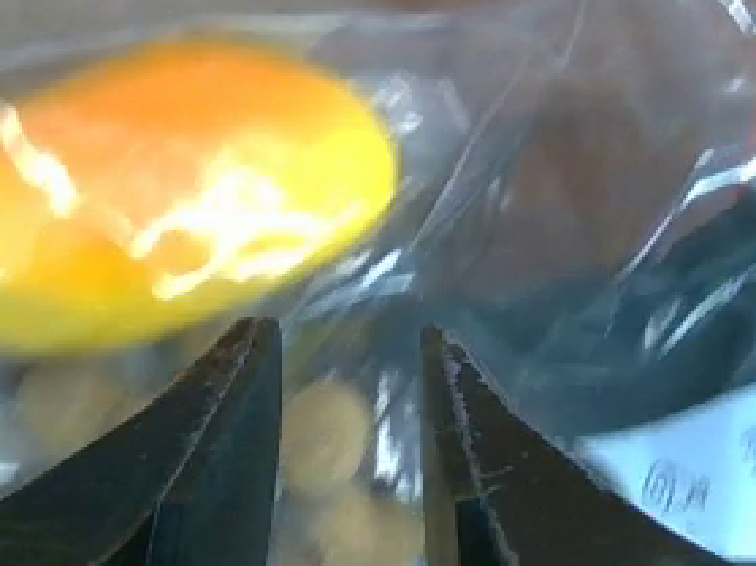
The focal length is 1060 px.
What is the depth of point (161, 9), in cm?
26.5
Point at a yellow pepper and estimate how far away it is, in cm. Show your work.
Position in the image: (128, 204)
Edge pixels: (75, 74), (161, 333)
Apparent size = sqrt((161 - 75)^2 + (333 - 74)^2) = 273 px
True size ≈ 5.4 cm
Depth = focal length * true size / apparent size = 1060 * 5.4 / 273 = 21.0 cm
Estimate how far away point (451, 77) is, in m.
0.30
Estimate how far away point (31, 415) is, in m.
0.25
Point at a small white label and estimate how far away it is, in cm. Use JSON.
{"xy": [749, 475], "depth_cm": 23.4}
